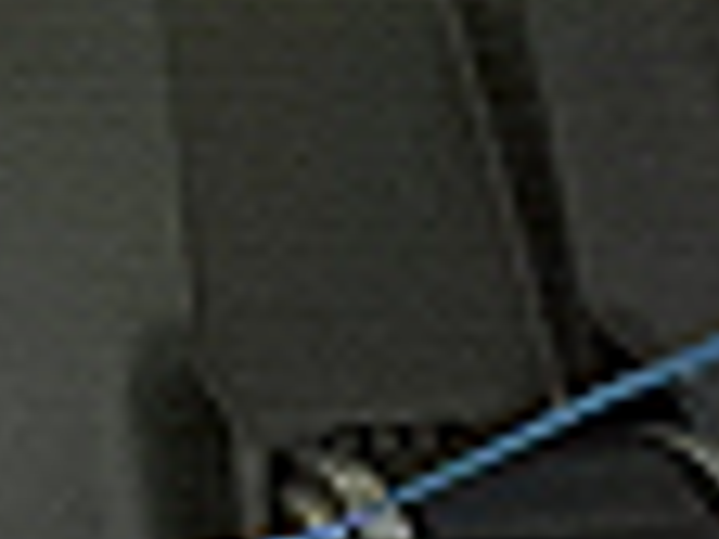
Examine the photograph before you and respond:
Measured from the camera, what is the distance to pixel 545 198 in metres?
0.58

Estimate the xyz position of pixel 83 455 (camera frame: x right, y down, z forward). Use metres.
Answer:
(-0.102, 0.069, 0.422)

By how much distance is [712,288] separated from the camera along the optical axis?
0.60 metres

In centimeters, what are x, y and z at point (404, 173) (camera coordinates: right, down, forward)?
(2.0, -4.7, 57.4)

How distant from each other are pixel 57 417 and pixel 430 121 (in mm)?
259

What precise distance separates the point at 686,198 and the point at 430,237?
5.26 inches

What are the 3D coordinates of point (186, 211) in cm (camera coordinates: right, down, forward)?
(-7.1, -2.4, 47.1)

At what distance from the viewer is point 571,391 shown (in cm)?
55.9

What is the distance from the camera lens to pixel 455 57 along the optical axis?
0.61 m

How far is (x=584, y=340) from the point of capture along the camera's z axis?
559 millimetres

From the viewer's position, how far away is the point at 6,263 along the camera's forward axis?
1.425 feet

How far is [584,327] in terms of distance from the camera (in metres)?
0.56

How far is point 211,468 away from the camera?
434mm

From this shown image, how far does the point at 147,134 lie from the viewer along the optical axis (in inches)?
18.65
